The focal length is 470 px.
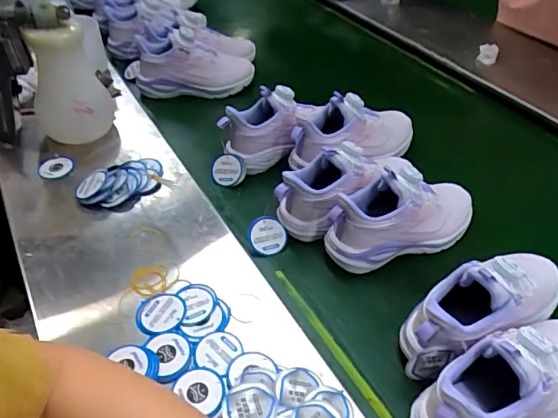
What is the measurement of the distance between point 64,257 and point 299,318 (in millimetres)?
280

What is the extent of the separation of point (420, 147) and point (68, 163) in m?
0.818

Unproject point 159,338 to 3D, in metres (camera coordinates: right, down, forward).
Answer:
(-0.117, 0.127, 0.463)

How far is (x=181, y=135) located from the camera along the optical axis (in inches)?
29.57

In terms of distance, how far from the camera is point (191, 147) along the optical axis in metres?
0.730

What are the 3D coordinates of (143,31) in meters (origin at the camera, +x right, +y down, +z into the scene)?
(-0.232, -0.303, 0.805)

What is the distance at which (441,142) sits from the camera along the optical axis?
109.8 cm

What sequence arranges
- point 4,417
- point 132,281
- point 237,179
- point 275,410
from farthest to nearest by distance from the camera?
point 237,179 → point 132,281 → point 275,410 → point 4,417

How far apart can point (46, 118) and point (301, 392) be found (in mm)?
572

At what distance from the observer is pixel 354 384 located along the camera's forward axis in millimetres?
480

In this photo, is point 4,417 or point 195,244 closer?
point 4,417

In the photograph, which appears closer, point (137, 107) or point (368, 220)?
point (368, 220)

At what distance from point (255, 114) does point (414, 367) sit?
39.4 cm

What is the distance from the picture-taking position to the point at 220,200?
638 mm

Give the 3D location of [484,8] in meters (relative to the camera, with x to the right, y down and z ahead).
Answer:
(0.448, -0.437, 1.026)

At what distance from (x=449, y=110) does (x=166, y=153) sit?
666mm

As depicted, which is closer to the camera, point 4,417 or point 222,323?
point 4,417

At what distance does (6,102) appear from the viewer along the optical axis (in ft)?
2.150

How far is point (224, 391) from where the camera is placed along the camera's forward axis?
0.432 meters

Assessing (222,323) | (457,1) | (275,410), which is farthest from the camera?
(457,1)

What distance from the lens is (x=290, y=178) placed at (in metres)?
0.556

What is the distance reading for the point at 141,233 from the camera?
1.911 ft

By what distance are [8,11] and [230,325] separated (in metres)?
0.461
